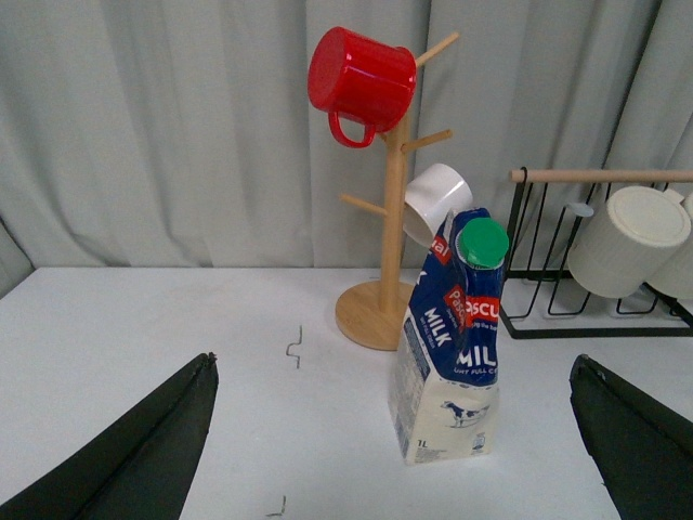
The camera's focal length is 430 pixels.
Counting only the direction the gripper points, the cup at pixel (362, 78) is ahead of the jaw tips by 27.9cm.
To line up with the green cap, the gripper must shift right.
The distance between the camera and the green cap comes out to 26.4cm.
